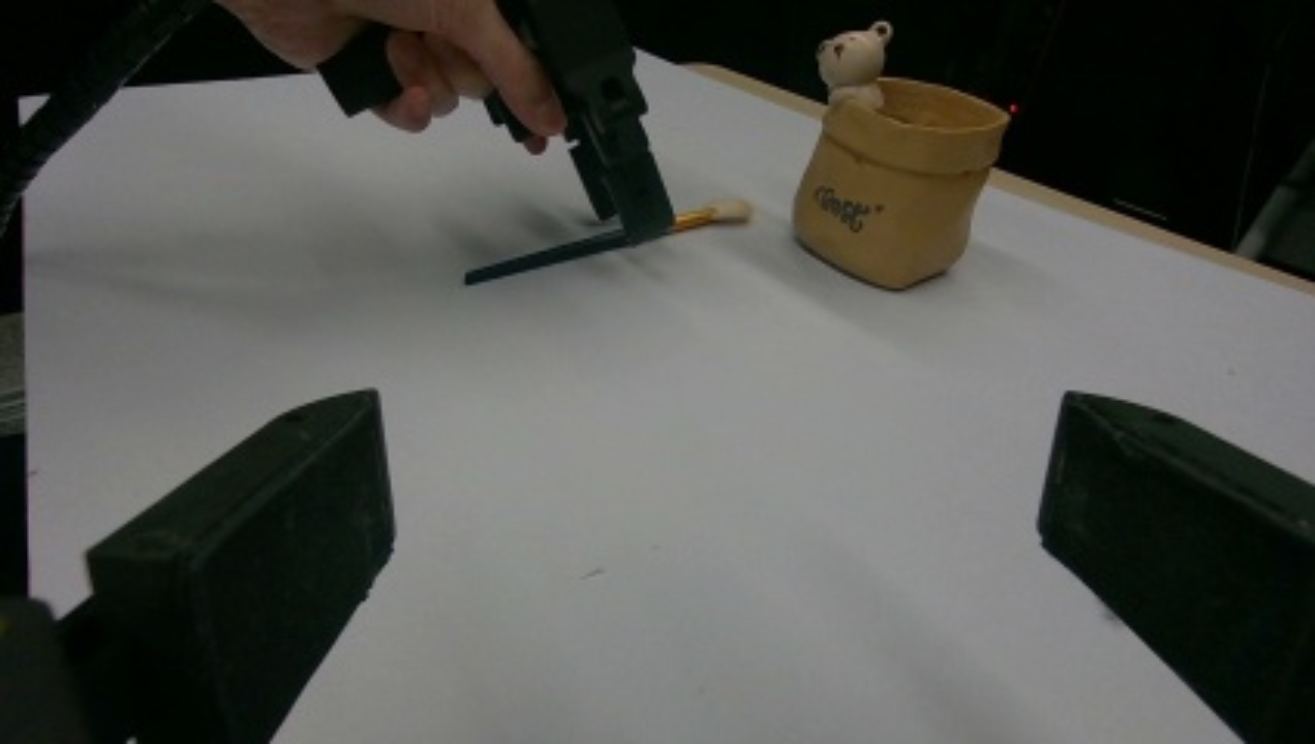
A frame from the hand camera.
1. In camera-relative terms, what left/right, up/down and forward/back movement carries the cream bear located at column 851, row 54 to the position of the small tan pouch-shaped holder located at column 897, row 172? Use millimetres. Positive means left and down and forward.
-19, 51, -1
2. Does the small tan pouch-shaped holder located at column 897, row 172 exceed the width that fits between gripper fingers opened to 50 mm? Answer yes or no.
Yes
